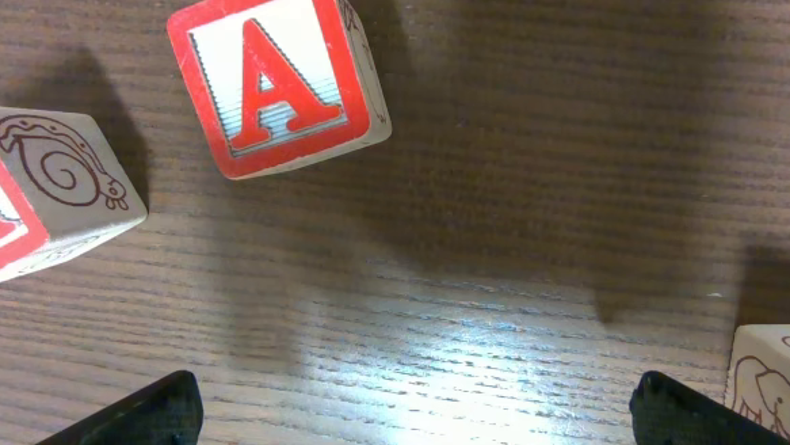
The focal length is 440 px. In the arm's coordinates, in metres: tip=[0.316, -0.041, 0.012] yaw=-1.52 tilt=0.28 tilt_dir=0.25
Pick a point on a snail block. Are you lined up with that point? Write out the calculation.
Snail block: at (58, 201)
Going straight down, the gripper lands at: (413, 352)
Error right in the image ≈ -0.073 m
Error up in the image ≈ 0.042 m
Image right, in the arm's axes = (cos(yaw), sin(yaw)) = (cos(-1.52), sin(-1.52)) = (0.051, -0.999)
Image up, in the arm's axes = (-sin(yaw), cos(yaw)) = (0.999, 0.051)
Move = error right × image right + error up × image up = -0.073 × (0.051, -0.999) + 0.042 × (0.999, 0.051) = (0.038, 0.075) m
Target = tip + move = (0.316, -0.041) + (0.038, 0.075) = (0.354, 0.034) m
Length of the move = √(0.038² + 0.075²) = 0.084 m
Lined up (within 0.02 m)? 0.084 ≥ 0.02, so no
